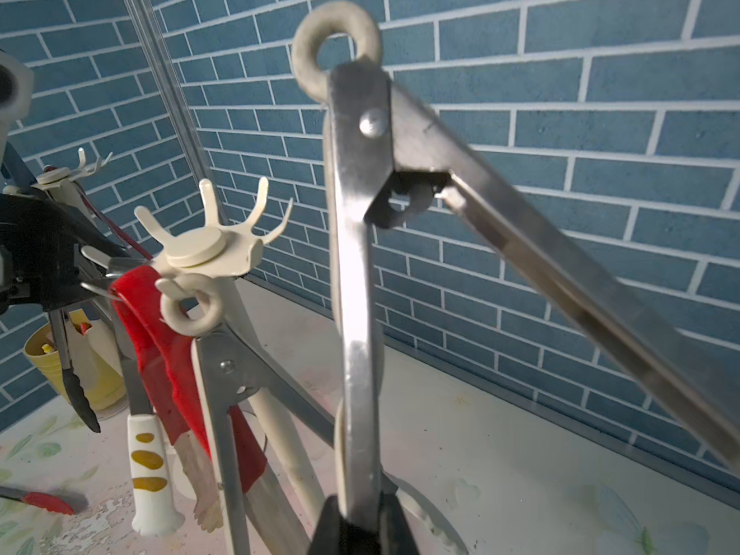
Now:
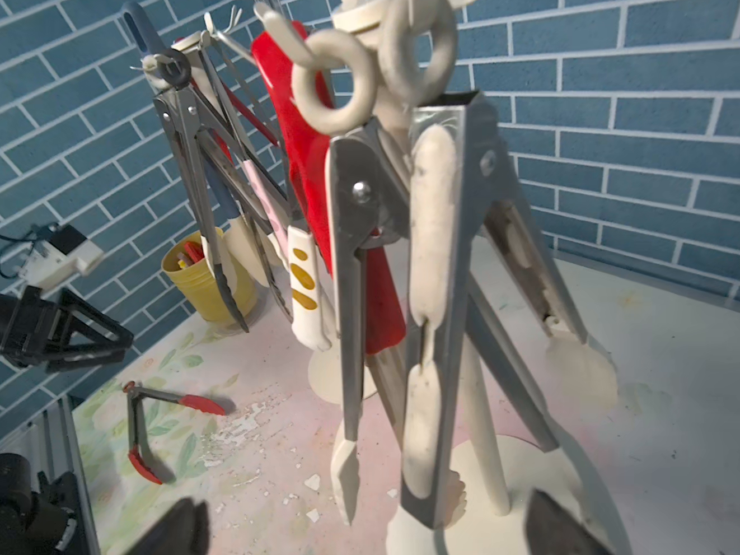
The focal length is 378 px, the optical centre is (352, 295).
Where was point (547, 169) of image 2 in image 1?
[402, 283]
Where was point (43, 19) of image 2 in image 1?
out of view
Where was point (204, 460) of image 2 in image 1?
out of view
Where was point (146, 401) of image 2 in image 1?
out of view
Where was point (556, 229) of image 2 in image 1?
[416, 332]
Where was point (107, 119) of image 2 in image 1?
out of view
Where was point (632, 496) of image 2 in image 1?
out of view
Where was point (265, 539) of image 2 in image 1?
out of view
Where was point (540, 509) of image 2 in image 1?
on the gripper
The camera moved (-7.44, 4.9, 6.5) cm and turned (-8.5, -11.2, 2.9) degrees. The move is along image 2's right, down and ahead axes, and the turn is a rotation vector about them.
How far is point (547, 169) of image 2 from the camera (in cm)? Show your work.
In image 1: (402, 283)
Lens distortion: small, but non-square pixels can throw off triangulation
Depth by eye ≈ 54.7 cm
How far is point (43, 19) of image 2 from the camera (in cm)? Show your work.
In image 1: out of view, so can't triangulate
Depth by eye ≈ 56.6 cm
